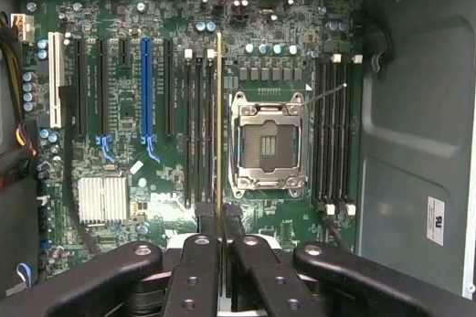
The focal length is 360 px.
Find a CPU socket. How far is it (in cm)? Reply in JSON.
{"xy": [268, 151], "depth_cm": 34.8}
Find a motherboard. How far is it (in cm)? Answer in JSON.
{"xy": [200, 114], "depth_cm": 34.4}
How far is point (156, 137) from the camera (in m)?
0.345
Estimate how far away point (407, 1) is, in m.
0.278
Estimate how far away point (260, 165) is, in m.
0.348
